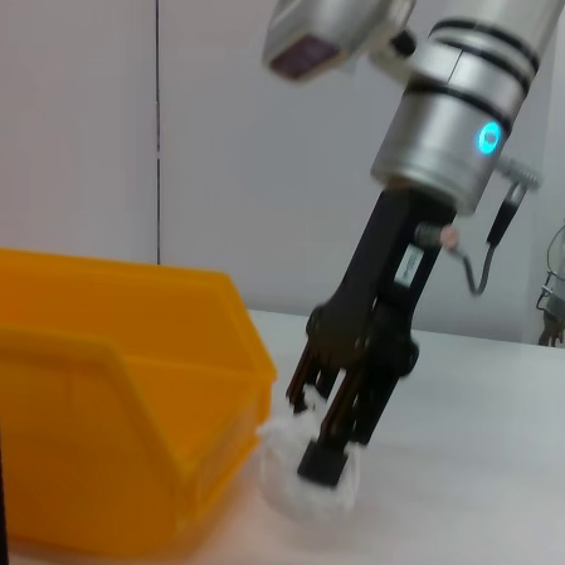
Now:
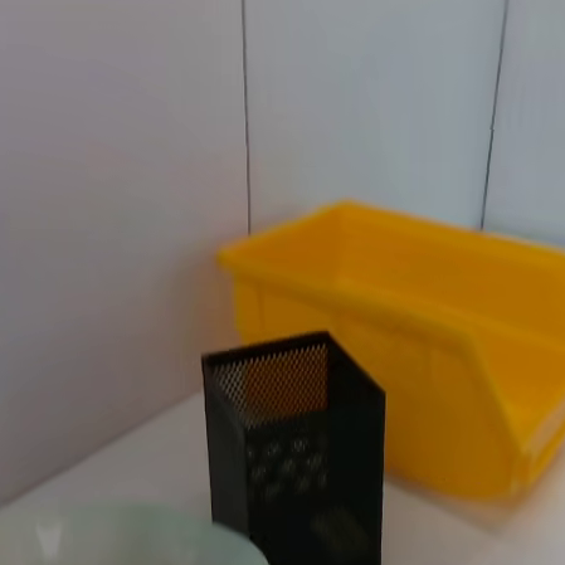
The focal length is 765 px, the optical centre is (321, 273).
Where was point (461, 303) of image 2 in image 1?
[120, 344]
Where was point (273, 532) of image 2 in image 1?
out of view
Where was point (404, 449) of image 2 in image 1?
[52, 513]
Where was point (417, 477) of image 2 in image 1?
[71, 545]
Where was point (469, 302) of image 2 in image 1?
[130, 341]
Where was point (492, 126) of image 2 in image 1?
[156, 187]
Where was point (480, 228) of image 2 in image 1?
hidden
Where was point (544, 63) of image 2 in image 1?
[200, 122]
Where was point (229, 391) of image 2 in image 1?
out of view
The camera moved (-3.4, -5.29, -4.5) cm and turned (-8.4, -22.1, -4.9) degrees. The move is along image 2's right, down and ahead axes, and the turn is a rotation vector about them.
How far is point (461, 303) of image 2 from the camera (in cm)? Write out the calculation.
Same point in image 1: (120, 344)
Lens distortion: small
With the camera's turn undone = (120, 344) rotated by (8.4, 22.1, 4.9) degrees = (420, 226)
Parallax in y = 226 - 303 = -77 px
Pixels from centre = 226 - 273 = -47 px
Depth = (focal length · move down - pixels from centre · move ahead) / parallax = (765 · (-5.29) - (-47) · (-4.5)) / (-77) = (-4046.85 - 211.5) / (-77) = -4258.35 / (-77) = 55.3 cm
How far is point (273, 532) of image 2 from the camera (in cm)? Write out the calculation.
Same point in image 1: out of view, so can't triangulate
Depth ≈ 36.8 cm
